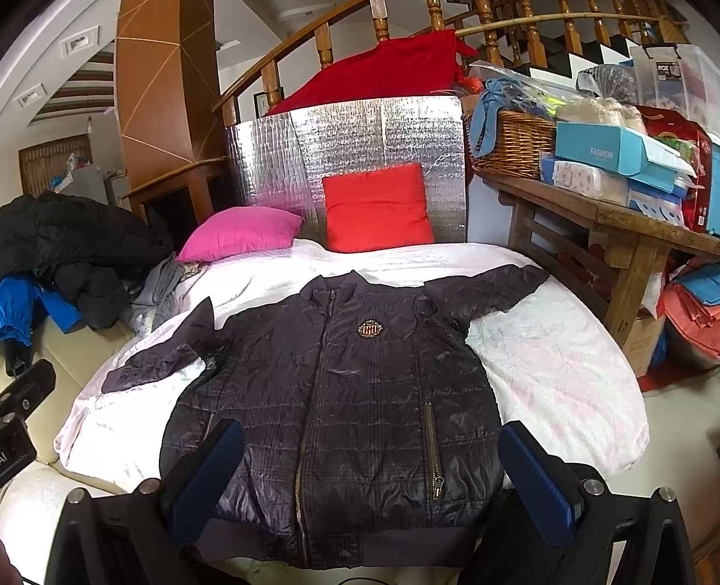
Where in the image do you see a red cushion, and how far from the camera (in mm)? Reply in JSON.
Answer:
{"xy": [377, 206], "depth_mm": 1138}

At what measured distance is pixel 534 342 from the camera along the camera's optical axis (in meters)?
0.502

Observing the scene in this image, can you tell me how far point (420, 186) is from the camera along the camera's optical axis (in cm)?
115.7

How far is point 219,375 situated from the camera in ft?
1.615

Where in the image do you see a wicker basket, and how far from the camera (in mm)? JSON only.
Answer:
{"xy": [512, 144], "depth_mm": 753}

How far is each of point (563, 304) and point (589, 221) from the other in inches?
8.19

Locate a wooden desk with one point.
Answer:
(625, 229)

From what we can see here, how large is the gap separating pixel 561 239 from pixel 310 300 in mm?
893

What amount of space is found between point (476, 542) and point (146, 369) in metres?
0.706

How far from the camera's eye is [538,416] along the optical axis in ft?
1.178

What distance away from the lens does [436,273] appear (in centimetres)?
80.4

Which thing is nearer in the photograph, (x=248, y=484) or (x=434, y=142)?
(x=248, y=484)

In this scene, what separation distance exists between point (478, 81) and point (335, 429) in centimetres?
103.4

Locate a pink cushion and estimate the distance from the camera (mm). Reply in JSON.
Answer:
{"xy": [240, 231], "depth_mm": 886}

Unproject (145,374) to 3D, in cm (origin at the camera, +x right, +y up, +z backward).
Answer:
(-47.5, -16.3, -53.4)

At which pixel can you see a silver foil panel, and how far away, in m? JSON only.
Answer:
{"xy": [352, 164], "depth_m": 1.204}

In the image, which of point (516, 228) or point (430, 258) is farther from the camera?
point (516, 228)

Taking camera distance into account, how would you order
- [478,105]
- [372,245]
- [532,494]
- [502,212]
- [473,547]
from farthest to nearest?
1. [502,212]
2. [372,245]
3. [478,105]
4. [473,547]
5. [532,494]

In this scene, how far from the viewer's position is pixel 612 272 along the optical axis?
2.125ft

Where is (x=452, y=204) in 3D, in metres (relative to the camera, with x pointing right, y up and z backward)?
(0.392, 0.386, -1.237)

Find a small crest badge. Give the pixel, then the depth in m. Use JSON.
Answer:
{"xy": [368, 329], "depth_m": 0.571}

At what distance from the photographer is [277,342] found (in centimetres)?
57.4

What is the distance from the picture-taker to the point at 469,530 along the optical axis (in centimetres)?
26.2
